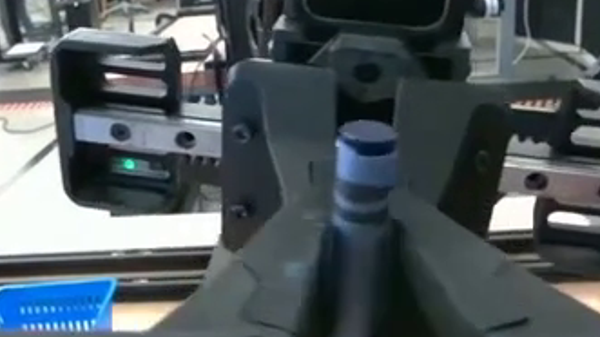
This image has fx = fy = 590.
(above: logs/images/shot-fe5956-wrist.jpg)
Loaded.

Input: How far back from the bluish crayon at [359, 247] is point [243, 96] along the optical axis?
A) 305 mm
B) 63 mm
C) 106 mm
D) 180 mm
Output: B
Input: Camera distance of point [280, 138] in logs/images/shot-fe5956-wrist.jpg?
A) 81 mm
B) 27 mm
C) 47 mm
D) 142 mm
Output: D
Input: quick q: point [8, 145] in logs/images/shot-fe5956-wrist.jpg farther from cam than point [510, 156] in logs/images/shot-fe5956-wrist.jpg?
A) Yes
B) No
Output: A
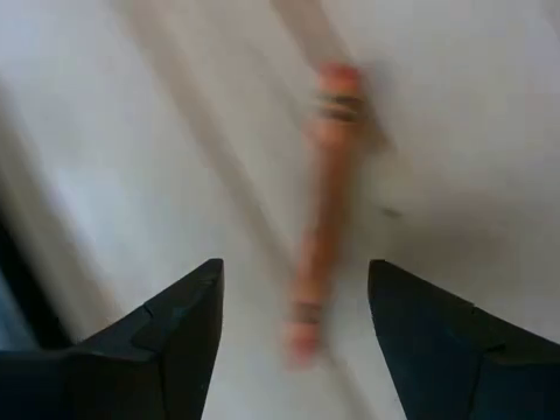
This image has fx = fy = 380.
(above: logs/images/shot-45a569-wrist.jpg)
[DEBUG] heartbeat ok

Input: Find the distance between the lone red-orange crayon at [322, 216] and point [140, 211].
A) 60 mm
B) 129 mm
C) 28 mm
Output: A
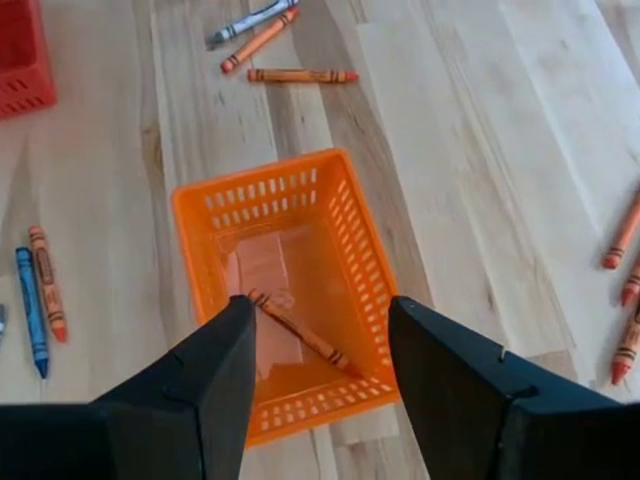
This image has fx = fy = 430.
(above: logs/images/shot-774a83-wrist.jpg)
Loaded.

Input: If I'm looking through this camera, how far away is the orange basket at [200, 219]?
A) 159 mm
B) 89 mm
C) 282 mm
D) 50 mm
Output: C
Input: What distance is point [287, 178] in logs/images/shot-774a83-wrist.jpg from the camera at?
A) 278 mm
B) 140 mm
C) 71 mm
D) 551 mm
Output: A
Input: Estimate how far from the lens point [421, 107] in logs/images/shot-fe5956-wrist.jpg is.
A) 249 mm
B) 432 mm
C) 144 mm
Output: C
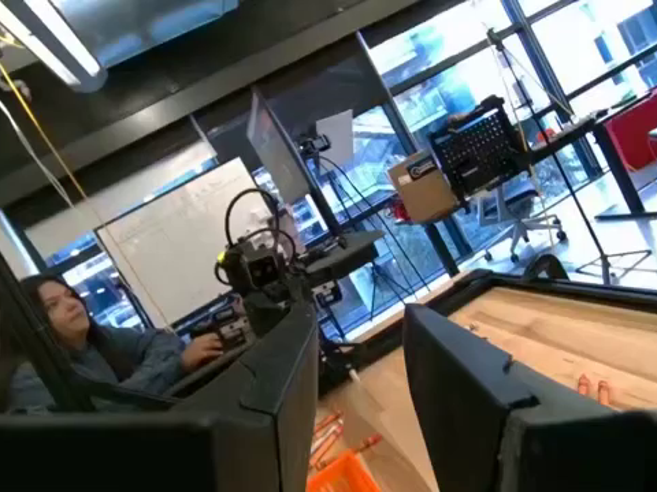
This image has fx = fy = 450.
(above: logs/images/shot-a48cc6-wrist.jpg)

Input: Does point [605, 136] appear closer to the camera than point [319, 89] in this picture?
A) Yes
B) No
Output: A
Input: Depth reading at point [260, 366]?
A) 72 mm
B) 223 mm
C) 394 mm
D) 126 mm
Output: A
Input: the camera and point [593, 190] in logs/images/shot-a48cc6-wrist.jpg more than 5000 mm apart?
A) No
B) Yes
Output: A
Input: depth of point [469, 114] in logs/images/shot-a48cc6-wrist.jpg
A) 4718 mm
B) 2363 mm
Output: B
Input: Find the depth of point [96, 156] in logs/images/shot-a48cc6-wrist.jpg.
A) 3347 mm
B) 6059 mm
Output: A
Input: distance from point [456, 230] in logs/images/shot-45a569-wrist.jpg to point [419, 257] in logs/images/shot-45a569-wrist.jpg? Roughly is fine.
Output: 12 mm
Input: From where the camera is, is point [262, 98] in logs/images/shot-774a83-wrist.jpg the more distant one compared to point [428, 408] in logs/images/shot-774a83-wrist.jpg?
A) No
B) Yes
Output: B
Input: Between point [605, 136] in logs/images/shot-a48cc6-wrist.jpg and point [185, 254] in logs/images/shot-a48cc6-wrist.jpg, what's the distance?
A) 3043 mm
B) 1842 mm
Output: A
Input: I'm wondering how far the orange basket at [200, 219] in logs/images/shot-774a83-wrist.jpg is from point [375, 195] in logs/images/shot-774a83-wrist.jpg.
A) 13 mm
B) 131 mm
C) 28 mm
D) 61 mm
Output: B
